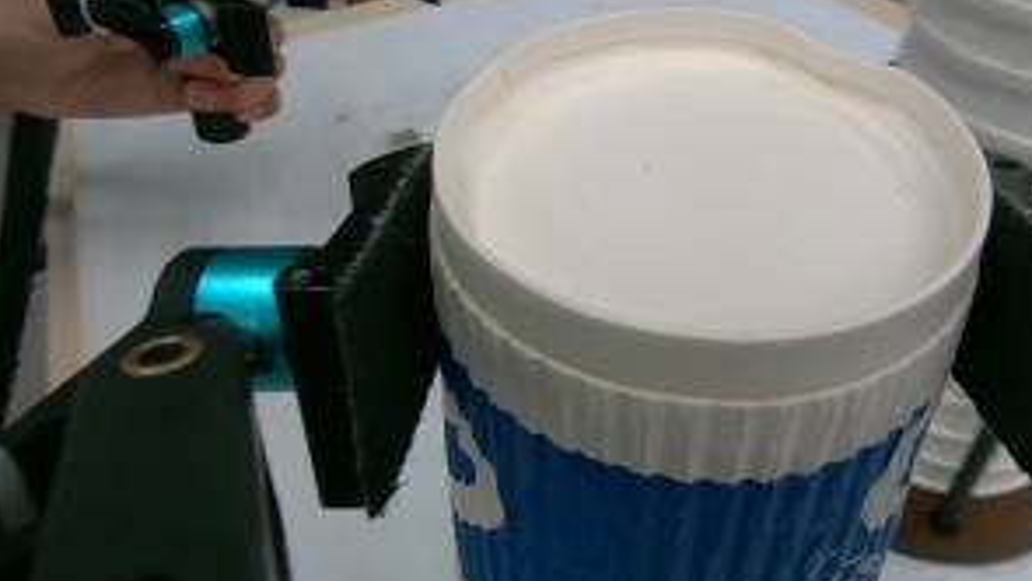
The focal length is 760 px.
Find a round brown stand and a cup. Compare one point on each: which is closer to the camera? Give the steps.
Round brown stand: at (1005, 526), depth ≈ 23.5 cm
Cup: at (711, 183), depth ≈ 8.1 cm
Comparison: 8.1 < 23.5
Closer: cup
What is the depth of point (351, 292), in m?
0.07
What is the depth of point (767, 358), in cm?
6.3
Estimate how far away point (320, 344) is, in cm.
7.1
